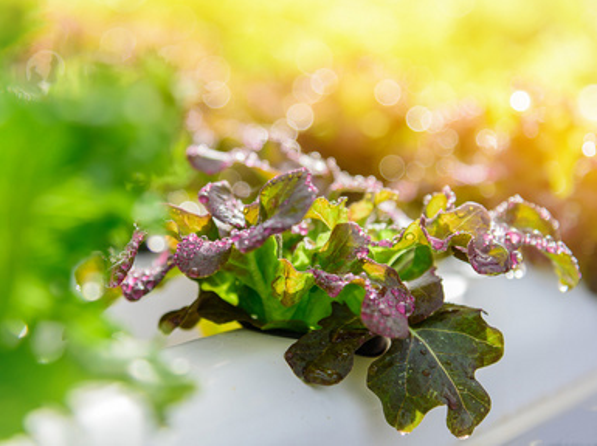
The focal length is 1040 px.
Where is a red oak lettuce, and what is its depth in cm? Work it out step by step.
Position in the image: (346, 276)
Opposite edges: (137, 234), (574, 285)
Size in pixels = sqrt((574 - 137)^2 + (285 - 234)^2) = 440 px
Real size ≈ 18.5 cm
Distance from the camera = focal length * real size / size in pixels = 1040 * 18.5 / 440 = 43.7 cm
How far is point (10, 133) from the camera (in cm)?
26.2
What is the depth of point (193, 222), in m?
0.446
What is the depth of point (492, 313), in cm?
51.3
